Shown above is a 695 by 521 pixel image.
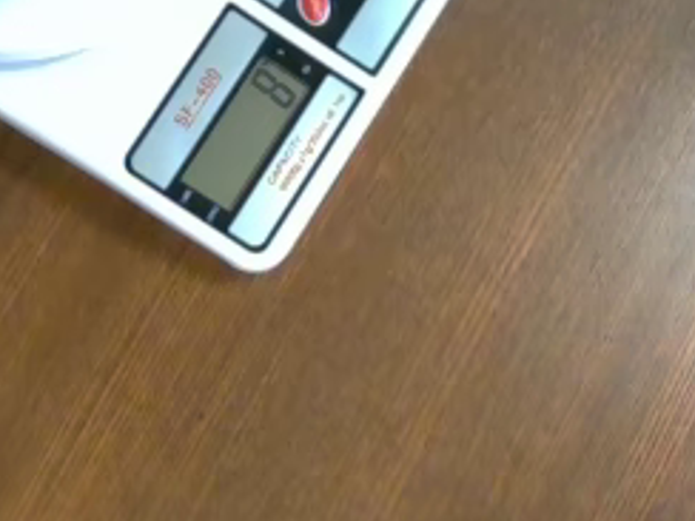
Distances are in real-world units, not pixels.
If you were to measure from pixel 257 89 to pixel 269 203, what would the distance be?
0.128 feet

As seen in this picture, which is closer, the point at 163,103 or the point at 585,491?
the point at 163,103

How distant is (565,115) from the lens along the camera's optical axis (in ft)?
1.13

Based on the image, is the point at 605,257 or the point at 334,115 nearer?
the point at 334,115

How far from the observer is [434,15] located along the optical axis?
328mm

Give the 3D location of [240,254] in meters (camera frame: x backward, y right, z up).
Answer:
(-0.307, -0.036, 0.002)

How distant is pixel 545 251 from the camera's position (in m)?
0.34

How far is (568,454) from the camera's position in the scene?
0.33 metres

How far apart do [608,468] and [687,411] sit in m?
0.03

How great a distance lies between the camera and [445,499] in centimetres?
32.0

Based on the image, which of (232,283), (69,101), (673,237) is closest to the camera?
(69,101)

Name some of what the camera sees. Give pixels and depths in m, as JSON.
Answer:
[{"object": "scale", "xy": [277, 61], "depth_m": 0.314}]

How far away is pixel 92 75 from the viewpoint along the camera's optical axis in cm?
30.1

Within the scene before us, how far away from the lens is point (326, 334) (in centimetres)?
32.3

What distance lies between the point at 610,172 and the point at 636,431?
90mm

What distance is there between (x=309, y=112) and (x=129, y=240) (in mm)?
77

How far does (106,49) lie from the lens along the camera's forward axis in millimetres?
303

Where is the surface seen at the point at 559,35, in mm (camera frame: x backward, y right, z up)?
(-348, 75, 81)
